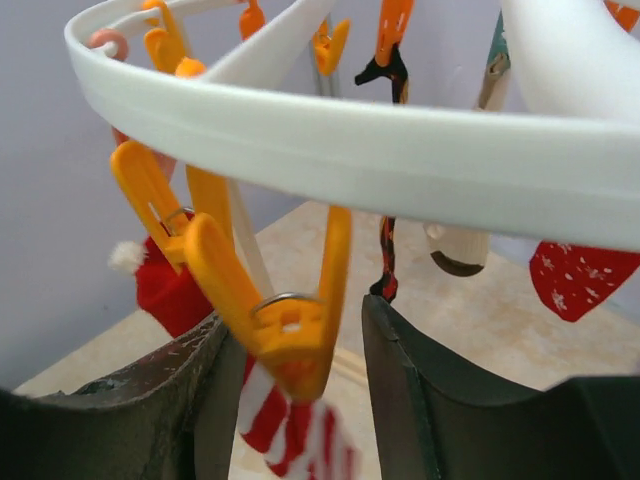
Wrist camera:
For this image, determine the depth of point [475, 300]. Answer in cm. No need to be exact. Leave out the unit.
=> 61
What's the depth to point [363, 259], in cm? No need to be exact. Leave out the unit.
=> 71
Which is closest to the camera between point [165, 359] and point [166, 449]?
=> point [166, 449]
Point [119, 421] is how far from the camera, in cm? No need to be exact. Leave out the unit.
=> 5
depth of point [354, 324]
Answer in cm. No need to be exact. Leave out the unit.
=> 61
